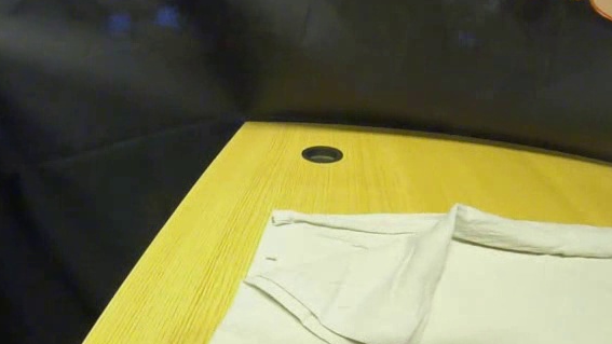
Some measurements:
- farther from lens, pixel (246, 261) or pixel (354, 166): Pixel (354, 166)
- depth reading for pixel (465, 259): 26.0 cm
- farther one between pixel (472, 131) and pixel (543, 308): Pixel (472, 131)
- pixel (490, 10) distance from lens: 40.6 cm
- estimated depth of pixel (458, 303): 21.6 cm
